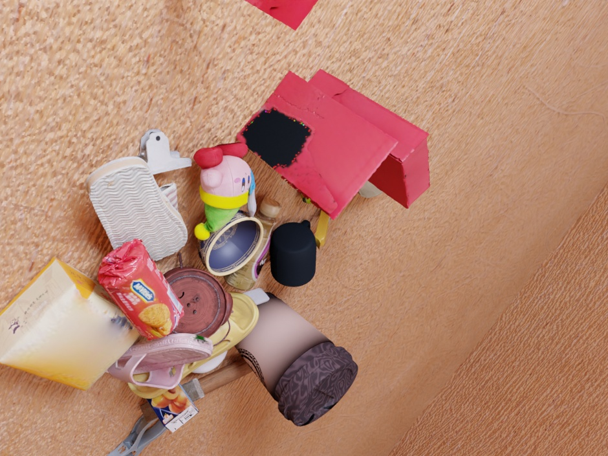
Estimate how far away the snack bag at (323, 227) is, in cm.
112.5
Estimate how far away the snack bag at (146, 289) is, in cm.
82.1
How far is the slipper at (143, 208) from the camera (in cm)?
79.4
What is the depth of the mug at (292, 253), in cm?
110.1
